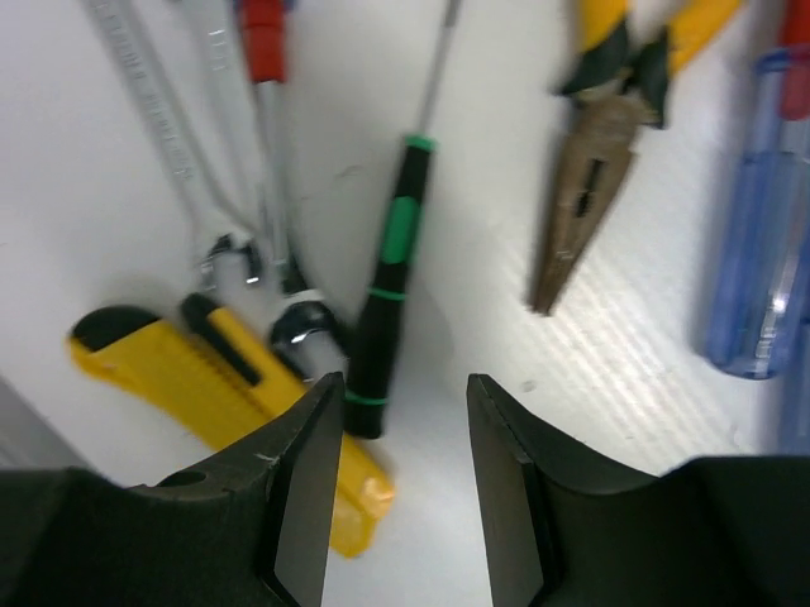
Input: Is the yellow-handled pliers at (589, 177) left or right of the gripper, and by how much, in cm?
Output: 5.5 cm to the right
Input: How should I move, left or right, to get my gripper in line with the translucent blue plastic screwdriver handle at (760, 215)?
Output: right
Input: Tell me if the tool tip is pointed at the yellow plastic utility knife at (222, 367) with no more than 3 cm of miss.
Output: no
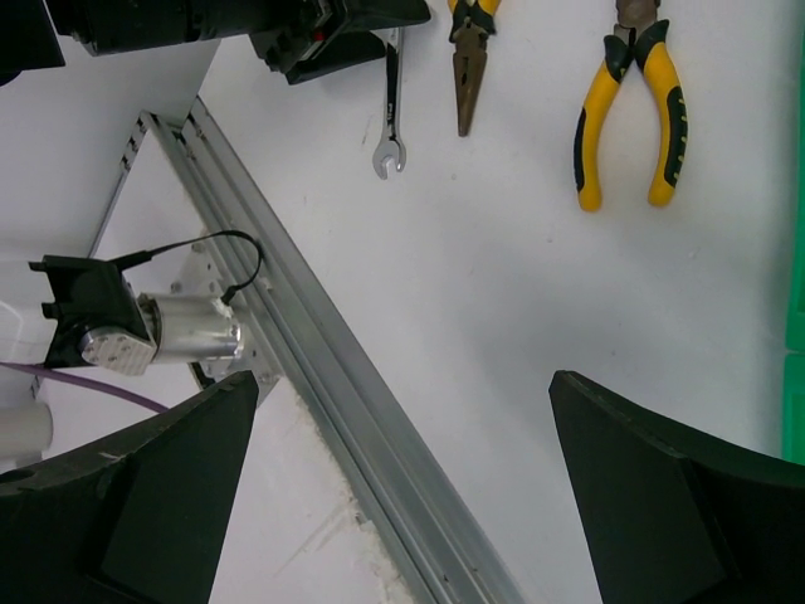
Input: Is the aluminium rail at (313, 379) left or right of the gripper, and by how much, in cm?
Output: 7.9 cm to the left
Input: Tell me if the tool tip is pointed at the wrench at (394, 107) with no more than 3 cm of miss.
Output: no
